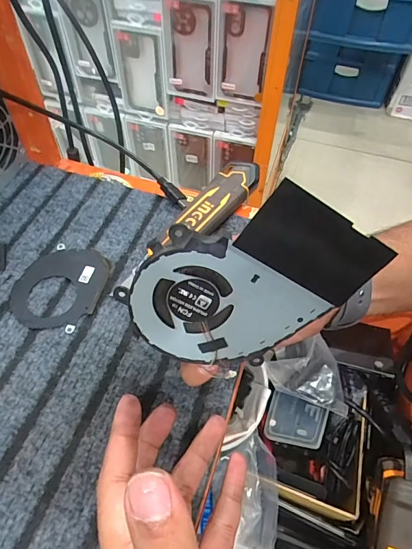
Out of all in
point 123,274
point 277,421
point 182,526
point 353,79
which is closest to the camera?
point 182,526

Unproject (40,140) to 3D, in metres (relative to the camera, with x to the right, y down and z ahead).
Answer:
(-0.172, -0.139, 0.396)

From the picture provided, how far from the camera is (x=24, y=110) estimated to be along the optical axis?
36.5 centimetres

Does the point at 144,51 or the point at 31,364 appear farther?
the point at 144,51

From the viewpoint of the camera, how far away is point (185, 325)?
0.655ft

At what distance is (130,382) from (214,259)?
14.9cm

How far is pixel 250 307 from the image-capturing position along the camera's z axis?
194 mm

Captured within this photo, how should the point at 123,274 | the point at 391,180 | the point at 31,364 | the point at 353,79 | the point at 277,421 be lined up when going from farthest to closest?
the point at 353,79, the point at 391,180, the point at 277,421, the point at 123,274, the point at 31,364

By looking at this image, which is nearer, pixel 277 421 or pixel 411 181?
pixel 277 421

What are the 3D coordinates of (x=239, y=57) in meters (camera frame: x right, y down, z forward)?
(0.063, -0.405, 0.720)

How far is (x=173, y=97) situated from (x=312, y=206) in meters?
0.784

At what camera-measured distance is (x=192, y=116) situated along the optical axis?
885 mm

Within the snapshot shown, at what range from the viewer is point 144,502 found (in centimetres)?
13.3

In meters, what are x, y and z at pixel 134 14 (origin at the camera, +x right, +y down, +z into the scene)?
(-0.135, -0.488, 0.718)

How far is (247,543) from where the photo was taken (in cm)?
33.0

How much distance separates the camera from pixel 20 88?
0.346 metres

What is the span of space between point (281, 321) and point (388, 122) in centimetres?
200.6

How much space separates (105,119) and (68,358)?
0.796 m

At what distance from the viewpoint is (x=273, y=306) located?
0.193m

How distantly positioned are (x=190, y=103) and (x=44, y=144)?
0.524 m

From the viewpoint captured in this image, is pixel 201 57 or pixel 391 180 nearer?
pixel 201 57

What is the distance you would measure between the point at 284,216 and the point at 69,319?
21.2 cm

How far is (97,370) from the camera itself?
28.8 centimetres
